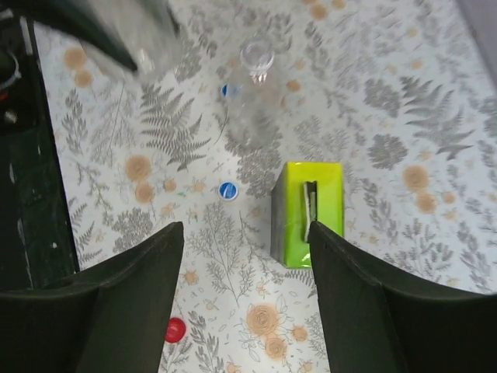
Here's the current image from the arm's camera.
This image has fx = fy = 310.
[request] Sweeping a ruler's edge bottom-to-top across the picture, which object does it meet first, the red cap at (176,328) or the bottle at (252,91)?
A: the bottle
B: the red cap
[reply] B: the red cap
[request] If you push the red cap at (176,328) sideways from its left side, as seen from the camera, does it move toward the gripper or away from the gripper?
A: toward the gripper
B: away from the gripper
[reply] A: toward the gripper
[request] If the bottle at (252,91) were slid straight toward the red cap at (176,328), would it move right or left across the image?
A: right
B: left
[reply] B: left
